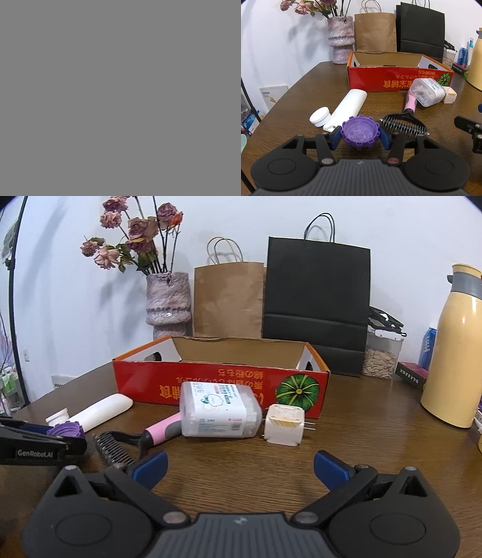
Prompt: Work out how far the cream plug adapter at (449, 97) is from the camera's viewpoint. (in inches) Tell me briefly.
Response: Somewhere near 9.0 inches.

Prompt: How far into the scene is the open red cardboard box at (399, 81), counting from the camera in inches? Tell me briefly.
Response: About 11.0 inches from the camera.

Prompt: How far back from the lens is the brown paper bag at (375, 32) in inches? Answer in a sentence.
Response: The brown paper bag at (375, 32) sits about 18.8 inches away.

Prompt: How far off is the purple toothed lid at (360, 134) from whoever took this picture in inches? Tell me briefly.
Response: 5.8 inches or so.

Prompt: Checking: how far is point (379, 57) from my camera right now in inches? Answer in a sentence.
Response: It's roughly 18.1 inches from the lens.

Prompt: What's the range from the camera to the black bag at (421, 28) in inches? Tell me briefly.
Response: Estimated at 15.8 inches.

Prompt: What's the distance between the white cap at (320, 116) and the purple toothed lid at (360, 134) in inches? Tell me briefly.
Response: 3.3 inches or so.

